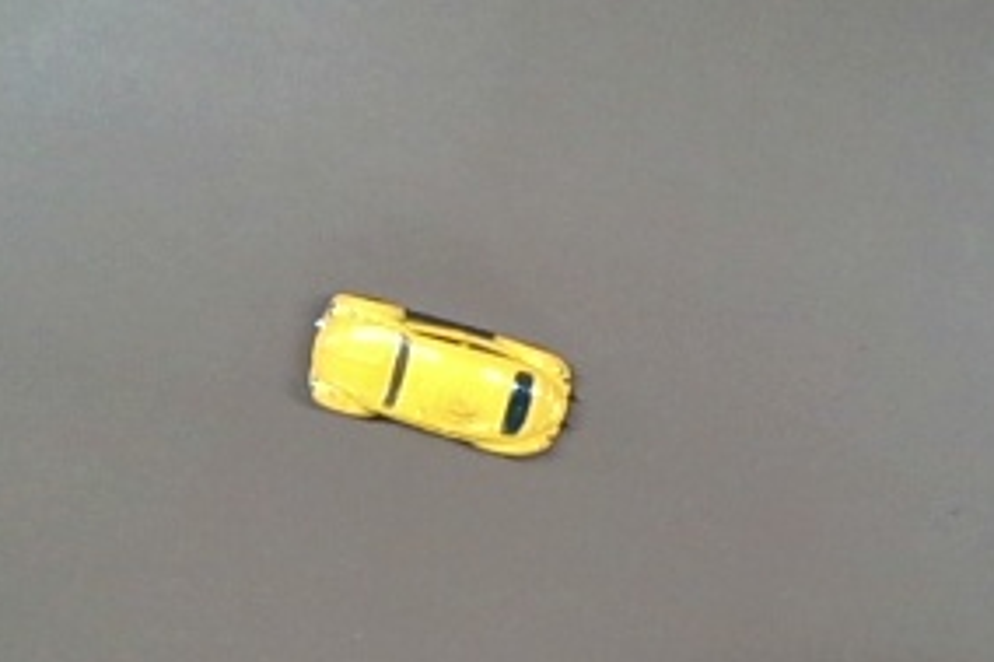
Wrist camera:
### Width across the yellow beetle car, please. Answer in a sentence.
The real-world width of the yellow beetle car is close to 4.4cm.

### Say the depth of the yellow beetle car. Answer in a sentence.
The yellow beetle car is at a depth of 53.8cm.

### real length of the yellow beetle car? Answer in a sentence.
In the real world, the longest dimension of the yellow beetle car is about 10.6cm.

